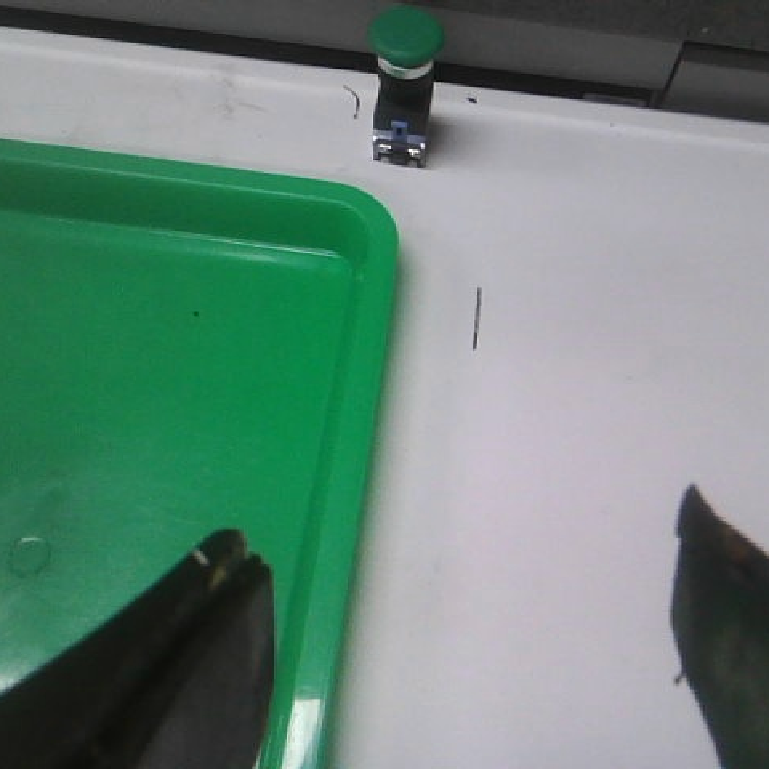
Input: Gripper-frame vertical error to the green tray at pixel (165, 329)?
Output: down: 4.5 centimetres
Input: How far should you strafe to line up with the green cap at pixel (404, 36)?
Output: left: 2.9 centimetres
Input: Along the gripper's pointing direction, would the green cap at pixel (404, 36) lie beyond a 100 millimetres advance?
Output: yes
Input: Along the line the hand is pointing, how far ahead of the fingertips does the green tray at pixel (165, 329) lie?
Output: 26.2 centimetres
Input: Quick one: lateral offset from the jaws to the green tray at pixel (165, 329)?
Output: left: 14.2 centimetres
